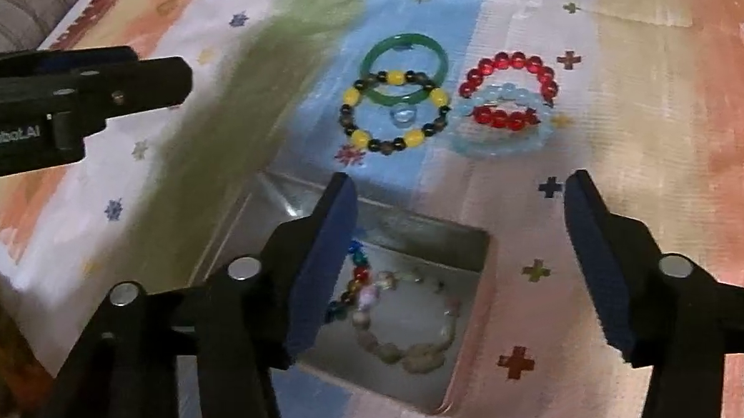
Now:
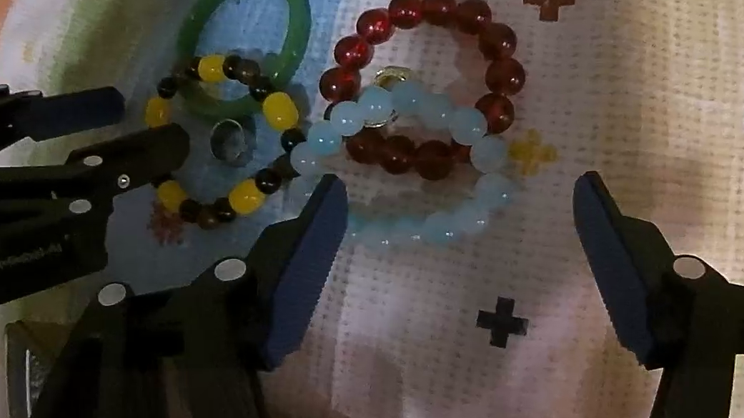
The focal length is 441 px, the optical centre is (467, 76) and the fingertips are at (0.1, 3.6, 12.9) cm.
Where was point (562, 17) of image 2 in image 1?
[574, 68]
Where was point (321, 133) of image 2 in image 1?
[461, 107]
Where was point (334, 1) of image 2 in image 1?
[461, 55]
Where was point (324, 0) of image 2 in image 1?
[455, 54]
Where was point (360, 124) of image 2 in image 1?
[484, 101]
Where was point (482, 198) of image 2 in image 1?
[537, 138]
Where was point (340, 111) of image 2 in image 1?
[472, 97]
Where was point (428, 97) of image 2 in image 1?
[517, 90]
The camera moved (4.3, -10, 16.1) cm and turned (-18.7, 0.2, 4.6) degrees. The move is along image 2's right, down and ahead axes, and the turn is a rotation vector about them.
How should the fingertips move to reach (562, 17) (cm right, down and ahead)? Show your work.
In image 1: (574, 68)
Lens distortion: small
With the camera's turn undone = (574, 68) rotated by (18.7, -0.2, -4.6) degrees = (572, -91)
Disparity in y = -91 − 17 = -108 px
Pixels from centre = -91 − 76 = -167 px
Depth = (focal length × move down − pixels from centre × move ahead) ÷ disparity = (441 × (-10) − (-167) × 16.1) ÷ (-108) = (-4410 − (-2688.7)) ÷ (-108) = -1721.3 ÷ (-108) = 15.9 cm
Right of the camera = (x − centre x) × depth ÷ focal length = (562 − 467) × 15.9 ÷ 441 = 3.4 cm
Down from the camera = (y − centre y) × depth ÷ focal length = (17 − 76) × 15.9 ÷ 441 = -2.1 cm
From the fingertips = (right, down, depth) − fingertips = (3.4, -2.1, 15.9) − (0.1, 3.6, 12.9) = (3.3, -5.7, 3.0) cm
Would the fingertips close on that exact spot? no
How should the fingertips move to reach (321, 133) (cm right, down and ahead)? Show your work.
In image 1: (461, 107)
Lens distortion: small
With the camera's turn undone = (461, 107) rotated by (18.7, -0.2, -4.6) degrees = (456, -39)
Disparity in y = -39 − 133 = -172 px
Pixels from centre = -39 − 76 = -115 px
Depth = (focal length × move down − pixels from centre × move ahead) ÷ disparity = (441 × (-10) − (-115) × 16.1) ÷ (-172) = (-4410 − (-1851.5)) ÷ (-172) = -2558.5 ÷ (-172) = 14.9 cm
Right of the camera ≈ -5.2 cm
Down from the camera ≈ 2.0 cm
From the fingertips = (right, down, depth) − fingertips = (-5.2, 2.0, 14.9) − (0.1, 3.6, 12.9) = (-5.3, -1.6, 2.0) cm
Would the fingertips close on that exact spot? no
